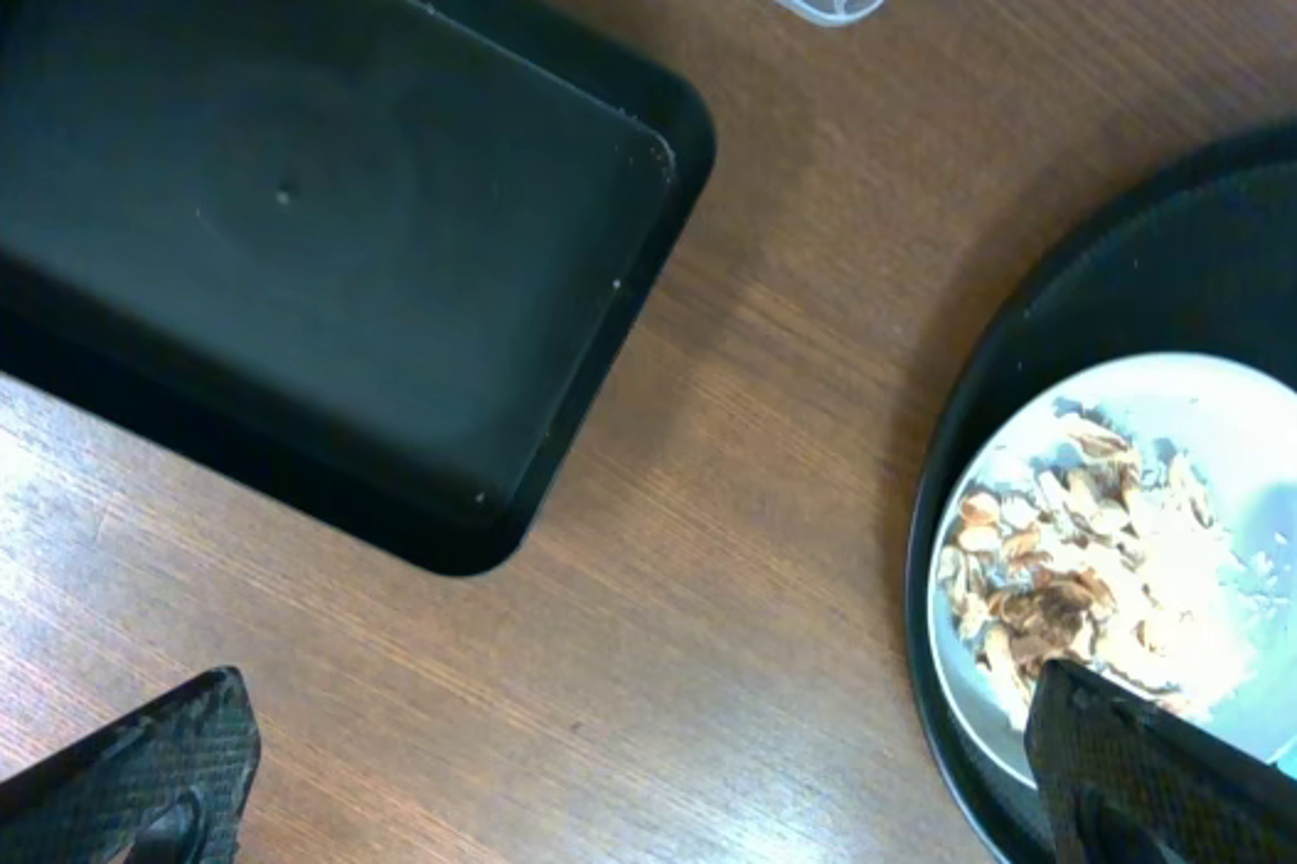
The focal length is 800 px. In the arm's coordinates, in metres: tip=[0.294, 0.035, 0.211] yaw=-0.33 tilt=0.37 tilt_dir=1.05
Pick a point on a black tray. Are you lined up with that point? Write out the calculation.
Black tray: pixel (1256, 262)
Going straight down, the gripper lands at: (605, 458)
Error right in the image ≈ 0.267 m
Error up in the image ≈ 0.082 m
Image right, in the arm's axes = (cos(yaw), sin(yaw)) = (cos(-0.33), sin(-0.33)) = (0.946, -0.324)
Image up, in the arm's axes = (-sin(yaw), cos(yaw)) = (0.324, 0.946)
Move = error right × image right + error up × image up = 0.267 × (0.946, -0.324) + 0.082 × (0.324, 0.946) = (0.279, -0.009) m
Goal = tip + move = (0.294, 0.035) + (0.279, -0.009) = (0.573, 0.026) m
Length of the move = √(0.279² + (-0.009)²) = 0.279 m
Lined up (within 0.02 m)? 0.279 ≥ 0.02, so no
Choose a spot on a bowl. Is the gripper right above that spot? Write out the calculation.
Bowl: pixel (1192, 402)
Going straight down, the gripper lands at: (605, 458)
Error right in the image ≈ 0.239 m
Error up in the image ≈ 0.025 m
Image right, in the arm's axes = (cos(yaw), sin(yaw)) = (cos(-0.33), sin(-0.33)) = (0.946, -0.324)
Image up, in the arm's axes = (-sin(yaw), cos(yaw)) = (0.324, 0.946)
Move = error right × image right + error up × image up = 0.239 × (0.946, -0.324) + 0.025 × (0.324, 0.946) = (0.234, -0.054) m
Goal = tip + move = (0.294, 0.035) + (0.234, -0.054) = (0.528, -0.019) m
Length of the move = √(0.234² + (-0.054)²) = 0.240 m
Lined up (within 0.02 m)? 0.240 ≥ 0.02, so no
